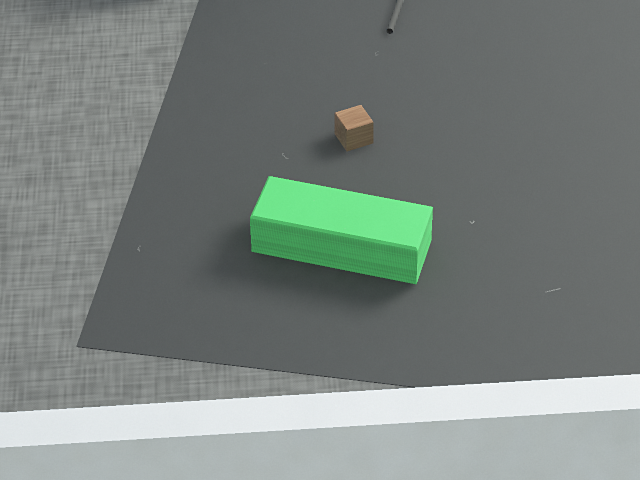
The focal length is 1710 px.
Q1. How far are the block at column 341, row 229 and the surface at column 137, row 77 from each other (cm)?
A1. The distance from the block at column 341, row 229 to the surface at column 137, row 77 is 24.9 centimeters.

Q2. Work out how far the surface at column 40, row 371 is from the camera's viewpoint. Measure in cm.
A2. The surface at column 40, row 371 lies at roughly 105.9 centimeters from the camera.

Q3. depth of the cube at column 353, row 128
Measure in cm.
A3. Relative to the camera, the cube at column 353, row 128 sits at a depth of 118.4 centimeters.

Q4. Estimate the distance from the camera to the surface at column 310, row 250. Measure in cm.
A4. From the lens, the surface at column 310, row 250 is about 111.0 centimeters away.

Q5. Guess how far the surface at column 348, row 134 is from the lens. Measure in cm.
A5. The estimated depth of the surface at column 348, row 134 from the camera is 118.6 centimeters.

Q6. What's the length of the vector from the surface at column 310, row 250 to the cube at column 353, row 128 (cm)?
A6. As the crow flies, the surface at column 310, row 250 to the cube at column 353, row 128 is 11.6 centimeters.

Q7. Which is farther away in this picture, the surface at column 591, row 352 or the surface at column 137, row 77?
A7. In terms of distance to the camera, between the surface at column 591, row 352 and the surface at column 137, row 77 the larger belongs to the surface at column 137, row 77.

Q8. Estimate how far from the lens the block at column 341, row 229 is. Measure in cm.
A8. From the lens, the block at column 341, row 229 is about 109.4 centimeters away.

